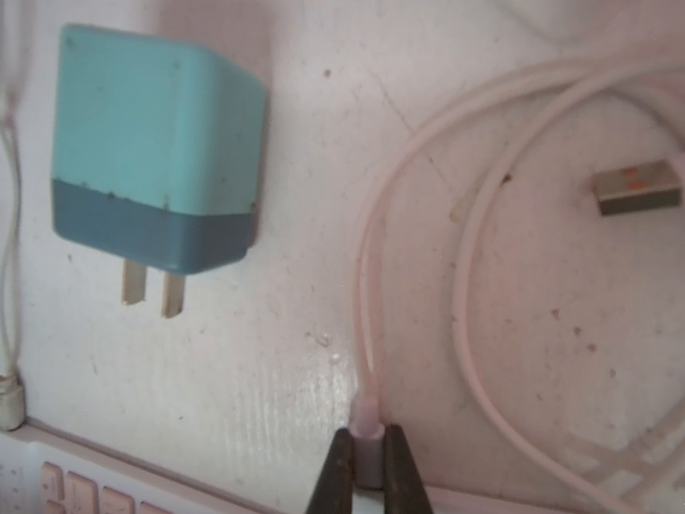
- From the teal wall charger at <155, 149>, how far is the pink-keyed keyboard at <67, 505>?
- approximately 14.6 centimetres
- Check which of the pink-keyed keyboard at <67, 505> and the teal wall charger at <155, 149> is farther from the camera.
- the pink-keyed keyboard
